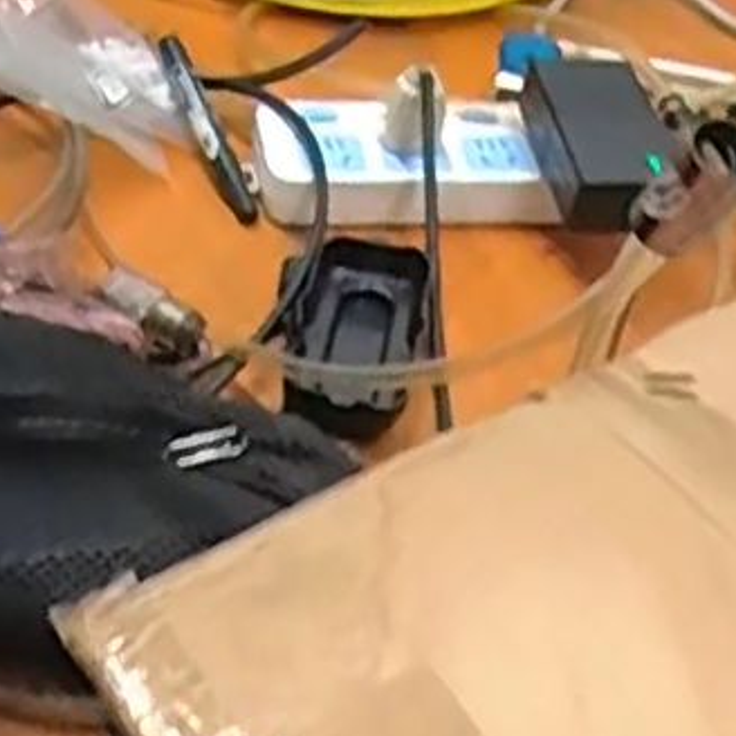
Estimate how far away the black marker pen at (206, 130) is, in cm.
72.2
